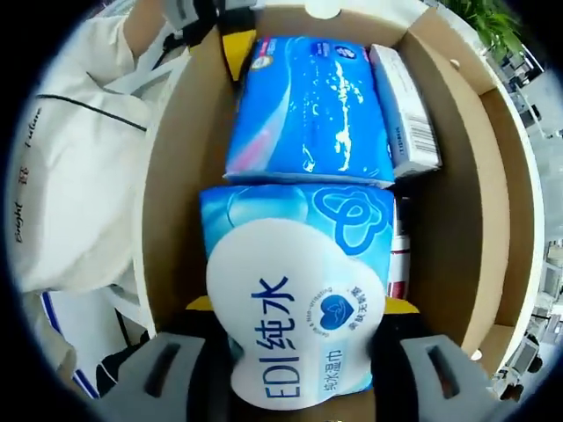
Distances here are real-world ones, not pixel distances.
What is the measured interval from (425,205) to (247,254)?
0.120 metres

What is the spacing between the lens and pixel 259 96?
97 mm

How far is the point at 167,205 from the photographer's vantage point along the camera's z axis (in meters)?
0.074

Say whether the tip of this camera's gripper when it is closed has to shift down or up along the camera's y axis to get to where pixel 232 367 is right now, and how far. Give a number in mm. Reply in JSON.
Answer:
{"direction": "down", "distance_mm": 20}

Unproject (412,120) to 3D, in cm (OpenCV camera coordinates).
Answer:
(7.8, -6.3, 9.4)

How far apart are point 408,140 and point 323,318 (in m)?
0.108

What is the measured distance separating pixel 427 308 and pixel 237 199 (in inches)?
5.55

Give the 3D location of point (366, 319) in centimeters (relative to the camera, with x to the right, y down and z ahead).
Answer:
(3.1, 4.6, 6.8)

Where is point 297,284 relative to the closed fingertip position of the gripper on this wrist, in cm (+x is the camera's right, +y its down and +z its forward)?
(-1.0, -2.9, -6.2)

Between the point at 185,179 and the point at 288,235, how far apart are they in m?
0.068

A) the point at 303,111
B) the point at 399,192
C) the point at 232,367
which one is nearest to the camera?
the point at 232,367

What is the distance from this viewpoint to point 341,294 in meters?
0.067

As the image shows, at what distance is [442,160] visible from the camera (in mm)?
89

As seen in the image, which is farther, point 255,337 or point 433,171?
point 433,171

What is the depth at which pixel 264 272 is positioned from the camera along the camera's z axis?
66 mm

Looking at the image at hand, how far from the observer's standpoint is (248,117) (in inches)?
3.80

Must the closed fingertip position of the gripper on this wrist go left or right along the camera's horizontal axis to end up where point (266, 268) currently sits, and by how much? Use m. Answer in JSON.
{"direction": "left", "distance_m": 0.022}

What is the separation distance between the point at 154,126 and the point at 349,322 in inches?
4.90

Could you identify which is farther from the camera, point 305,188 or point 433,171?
point 433,171

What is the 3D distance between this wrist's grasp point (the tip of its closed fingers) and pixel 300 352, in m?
0.064

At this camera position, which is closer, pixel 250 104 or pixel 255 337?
pixel 255 337

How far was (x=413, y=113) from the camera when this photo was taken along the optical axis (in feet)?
0.309

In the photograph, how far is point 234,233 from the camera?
67mm

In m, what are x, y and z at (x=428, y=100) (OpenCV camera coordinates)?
(0.097, -0.083, 0.089)

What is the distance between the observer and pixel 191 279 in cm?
9.2

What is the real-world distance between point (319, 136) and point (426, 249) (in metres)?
0.105

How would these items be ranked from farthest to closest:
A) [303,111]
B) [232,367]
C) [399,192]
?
[399,192] → [303,111] → [232,367]
